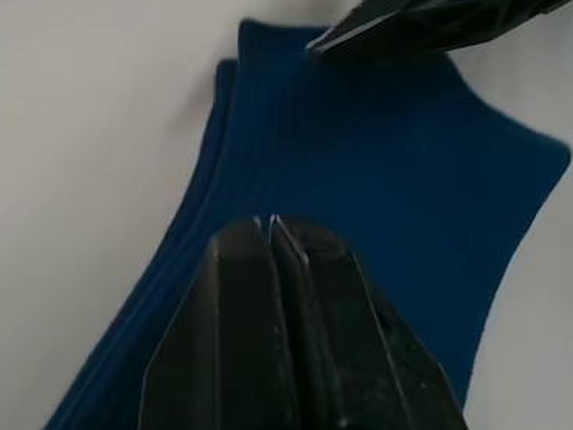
Measured from the camera, pixel [533, 152] is 17.8 cm away.
The z-distance from the camera to pixel [277, 306] is 7.0 cm.
In camera coordinates, pixel [176, 115] has a depth of 16.1 cm.
